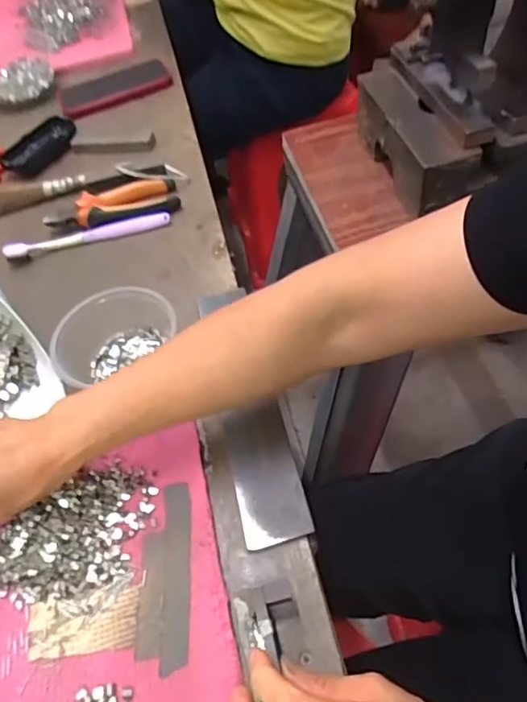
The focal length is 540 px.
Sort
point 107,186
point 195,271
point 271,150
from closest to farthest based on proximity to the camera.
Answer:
point 195,271 < point 107,186 < point 271,150

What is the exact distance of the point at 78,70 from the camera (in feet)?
2.763

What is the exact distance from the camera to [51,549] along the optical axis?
38.0 cm

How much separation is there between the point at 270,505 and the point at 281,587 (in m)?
0.064

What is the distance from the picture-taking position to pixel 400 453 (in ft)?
3.921

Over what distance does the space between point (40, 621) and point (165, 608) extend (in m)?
0.085

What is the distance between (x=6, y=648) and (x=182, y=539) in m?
0.132

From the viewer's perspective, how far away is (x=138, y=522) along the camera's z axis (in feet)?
1.285

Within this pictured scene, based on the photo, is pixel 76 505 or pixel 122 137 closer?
pixel 76 505

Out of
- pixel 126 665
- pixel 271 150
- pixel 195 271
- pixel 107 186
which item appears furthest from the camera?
pixel 271 150

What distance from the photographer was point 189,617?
35.6 cm

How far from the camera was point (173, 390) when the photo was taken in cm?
35.9

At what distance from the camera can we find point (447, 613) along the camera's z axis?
0.499 m

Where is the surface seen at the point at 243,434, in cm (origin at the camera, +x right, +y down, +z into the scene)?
(-1.6, 6.7, 43.5)

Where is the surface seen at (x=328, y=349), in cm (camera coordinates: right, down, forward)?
(4.4, -0.1, 36.3)

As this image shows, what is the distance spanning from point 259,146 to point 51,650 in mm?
1249

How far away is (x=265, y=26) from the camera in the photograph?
1.035 metres

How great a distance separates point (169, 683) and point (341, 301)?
260 millimetres

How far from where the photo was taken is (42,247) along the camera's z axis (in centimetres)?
59.9

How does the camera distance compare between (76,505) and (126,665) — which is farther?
(76,505)

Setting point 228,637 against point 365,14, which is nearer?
point 228,637

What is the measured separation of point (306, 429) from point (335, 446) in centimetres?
20.4

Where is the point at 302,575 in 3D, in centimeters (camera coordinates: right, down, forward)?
(2.7, 15.5, 37.2)
